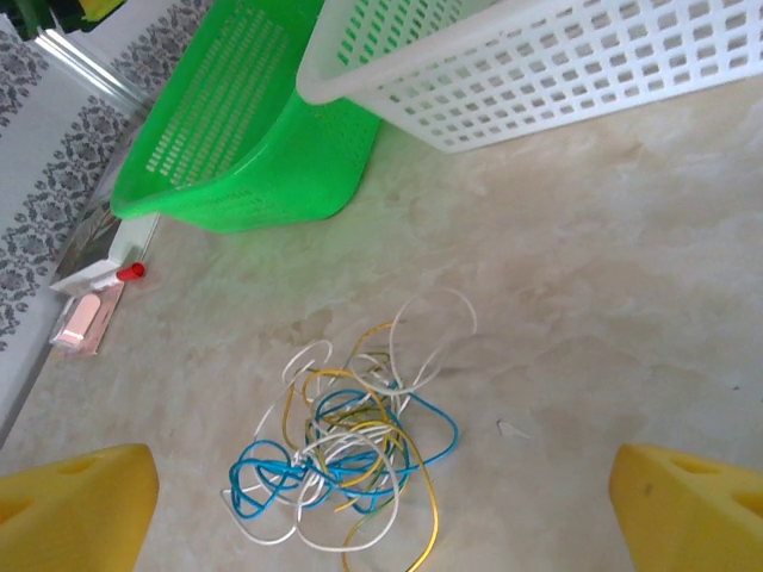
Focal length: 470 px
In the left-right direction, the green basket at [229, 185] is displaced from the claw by 0.093 meters left.
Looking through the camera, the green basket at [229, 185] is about 0.287 meters away.
